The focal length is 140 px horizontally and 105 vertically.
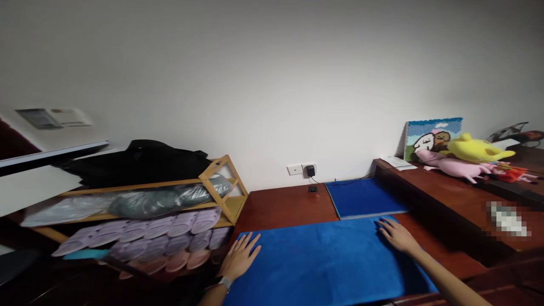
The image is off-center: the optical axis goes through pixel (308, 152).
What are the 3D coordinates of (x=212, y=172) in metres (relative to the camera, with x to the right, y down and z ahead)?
(-0.387, 0.108, 0.550)

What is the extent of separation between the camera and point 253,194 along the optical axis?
85.0 centimetres

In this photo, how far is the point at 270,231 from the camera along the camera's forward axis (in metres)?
0.590

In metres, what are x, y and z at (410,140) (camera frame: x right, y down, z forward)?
(0.580, -0.087, 0.773)

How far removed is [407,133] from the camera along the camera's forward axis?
764 millimetres

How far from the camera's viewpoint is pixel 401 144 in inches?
32.29

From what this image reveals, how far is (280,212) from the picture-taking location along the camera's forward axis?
687 millimetres

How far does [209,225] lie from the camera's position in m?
0.640

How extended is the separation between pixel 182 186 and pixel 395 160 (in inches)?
43.03

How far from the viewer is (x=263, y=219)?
659 mm

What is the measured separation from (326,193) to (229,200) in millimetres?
577

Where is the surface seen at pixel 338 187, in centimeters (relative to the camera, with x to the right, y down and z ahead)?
(18.1, 28.8, 82.4)

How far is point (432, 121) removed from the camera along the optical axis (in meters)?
0.746

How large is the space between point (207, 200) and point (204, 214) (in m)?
0.210

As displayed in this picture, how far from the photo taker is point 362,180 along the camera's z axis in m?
0.873

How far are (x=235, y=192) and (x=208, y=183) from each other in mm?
385

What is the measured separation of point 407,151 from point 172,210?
1216 millimetres

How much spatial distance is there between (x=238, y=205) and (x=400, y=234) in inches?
30.25
